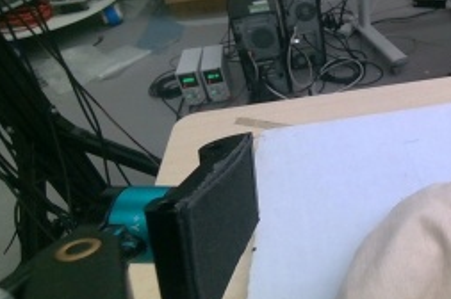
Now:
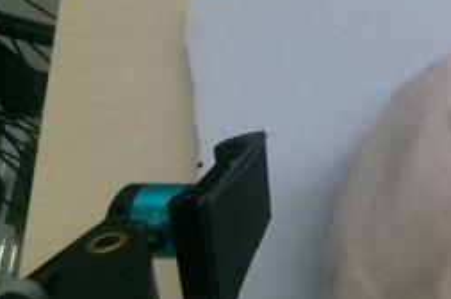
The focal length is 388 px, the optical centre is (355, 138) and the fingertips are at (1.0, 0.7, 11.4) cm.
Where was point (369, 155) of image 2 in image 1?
[369, 242]
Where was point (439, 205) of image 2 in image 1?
[408, 272]
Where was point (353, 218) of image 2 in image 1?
[354, 275]
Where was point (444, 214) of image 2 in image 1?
[411, 279]
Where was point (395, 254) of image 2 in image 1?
[376, 296]
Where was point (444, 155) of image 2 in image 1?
[415, 243]
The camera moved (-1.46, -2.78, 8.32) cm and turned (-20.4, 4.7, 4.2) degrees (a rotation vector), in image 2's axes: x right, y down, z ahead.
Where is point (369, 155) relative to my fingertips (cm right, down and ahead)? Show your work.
Match in image 1: (369, 242)
Lens distortion: small
With the camera's turn undone = (369, 242) rotated by (20.4, -4.7, -4.2) degrees = (339, 101)
Disparity in y = 101 - 155 = -54 px
Pixels from centre = 101 - 138 = -37 px
Depth = (focal length * move down - pixels from centre * move ahead) / disparity = (388 * (-2.78) - (-37) * 8.32) / (-54) = (-1078.64 - (-307.84)) / (-54) = -770.8 / (-54) = 14.3 cm
Right of the camera = (x - centre x) * depth / focal length = (369 - 355) * 14.3 / 388 = 0.5 cm
Down from the camera = (y - centre y) * depth / focal length = (155 - 138) * 14.3 / 388 = 0.6 cm
Offset = (right, down, depth) - fingertips = (0.5, 0.6, 14.3) - (1.0, 0.7, 11.4) = (-0.5, -0.1, 2.9) cm
If I closed now, would that point be between the fingertips? no
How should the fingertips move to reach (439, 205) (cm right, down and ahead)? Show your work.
Match in image 1: (408, 272)
Lens distortion: small
With the camera's turn undone = (408, 272) rotated by (20.4, -4.7, -4.2) degrees = (378, 126)
Disparity in y = 126 - 205 = -79 px
Pixels from centre = 126 - 138 = -12 px
Depth = (focal length * move down - pixels from centre * move ahead) / disparity = (388 * (-2.78) - (-12) * 8.32) / (-79) = (-1078.64 - (-99.84)) / (-79) = -978.8 / (-79) = 12.4 cm
Right of the camera = (x - centre x) * depth / focal length = (439 - 355) * 12.4 / 388 = 2.7 cm
Down from the camera = (y - centre y) * depth / focal length = (205 - 138) * 12.4 / 388 = 2.1 cm
Offset = (right, down, depth) - fingertips = (2.7, 2.1, 12.4) - (1.0, 0.7, 11.4) = (1.7, 1.4, 1.0) cm
If I closed now, would that point be between the fingertips? maybe
